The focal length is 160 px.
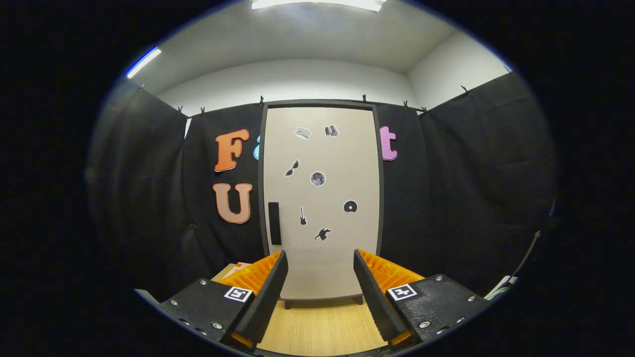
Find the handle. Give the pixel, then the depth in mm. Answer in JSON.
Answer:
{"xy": [274, 223], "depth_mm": 470}

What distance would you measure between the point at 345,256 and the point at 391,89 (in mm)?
1746

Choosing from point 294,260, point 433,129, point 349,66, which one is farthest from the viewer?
point 349,66

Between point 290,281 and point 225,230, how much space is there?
68.4cm

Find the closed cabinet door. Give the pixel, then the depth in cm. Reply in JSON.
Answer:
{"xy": [320, 198], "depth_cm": 51.1}

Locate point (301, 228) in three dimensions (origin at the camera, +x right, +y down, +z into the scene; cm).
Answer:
(-6.3, 16.1, 50.0)

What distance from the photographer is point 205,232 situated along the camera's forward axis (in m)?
0.86

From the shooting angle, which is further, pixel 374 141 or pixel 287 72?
pixel 287 72

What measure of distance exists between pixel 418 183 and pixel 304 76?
149.9cm

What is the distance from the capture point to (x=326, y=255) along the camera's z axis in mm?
507

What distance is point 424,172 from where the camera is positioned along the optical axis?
1.15 meters

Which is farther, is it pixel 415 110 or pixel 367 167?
pixel 415 110

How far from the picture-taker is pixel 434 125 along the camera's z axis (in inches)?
39.52

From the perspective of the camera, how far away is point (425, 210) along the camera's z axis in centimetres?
111.8

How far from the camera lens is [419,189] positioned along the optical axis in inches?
45.93

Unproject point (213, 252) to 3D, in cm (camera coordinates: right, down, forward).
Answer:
(-74.8, 54.0, 85.6)

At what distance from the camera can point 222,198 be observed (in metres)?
0.93

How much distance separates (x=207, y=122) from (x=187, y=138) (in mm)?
213

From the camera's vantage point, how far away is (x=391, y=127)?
1.19 m
